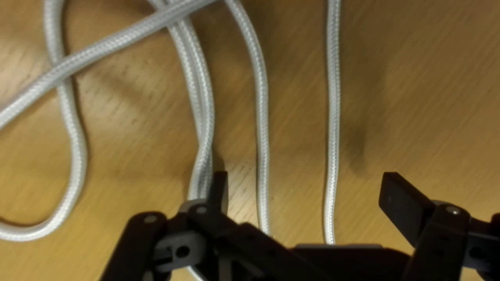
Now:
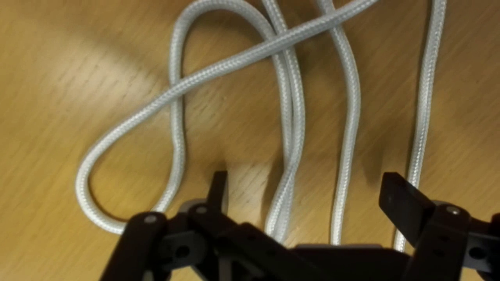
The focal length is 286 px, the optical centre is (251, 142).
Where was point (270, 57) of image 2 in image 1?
[166, 29]
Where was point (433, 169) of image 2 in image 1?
[349, 140]
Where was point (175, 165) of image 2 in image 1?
[72, 158]
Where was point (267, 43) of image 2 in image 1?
[160, 13]
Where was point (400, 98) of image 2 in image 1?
[309, 70]
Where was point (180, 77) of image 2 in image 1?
[64, 56]
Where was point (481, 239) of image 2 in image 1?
on the gripper
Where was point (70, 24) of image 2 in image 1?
out of view
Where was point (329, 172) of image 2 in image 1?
[246, 151]
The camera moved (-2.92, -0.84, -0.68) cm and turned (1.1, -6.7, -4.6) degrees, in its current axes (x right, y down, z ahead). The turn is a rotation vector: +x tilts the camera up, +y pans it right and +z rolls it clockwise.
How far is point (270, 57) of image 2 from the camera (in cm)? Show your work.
Same point in image 1: (166, 29)
Lens distortion: small
Corrected for the turn = (166, 29) rotated by (-1.1, 6.7, 4.6) degrees = (210, 33)
Disparity in x = 210 - 270 = -60 px
Pixels from centre = 210 - 251 = -41 px
Depth = (focal length * move right - pixels from centre * move ahead) / disparity = (286 * (-2.92) - (-41) * (-0.68)) / (-60) = (-835.12 - 27.88) / (-60) = -863 / (-60) = 14.4 cm
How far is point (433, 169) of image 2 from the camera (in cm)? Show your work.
Same point in image 1: (349, 140)
Lens distortion: small
Corrected for the turn = (349, 140) rotated by (-1.1, 6.7, 4.6) degrees = (388, 155)
Disparity in x = 388 - 433 = -45 px
Pixels from centre = 388 - 251 = 137 px
Depth = (focal length * move right - pixels from centre * move ahead) / disparity = (286 * (-2.92) - 137 * (-0.68)) / (-45) = (-835.12 - (-93.16)) / (-45) = -741.96 / (-45) = 16.5 cm
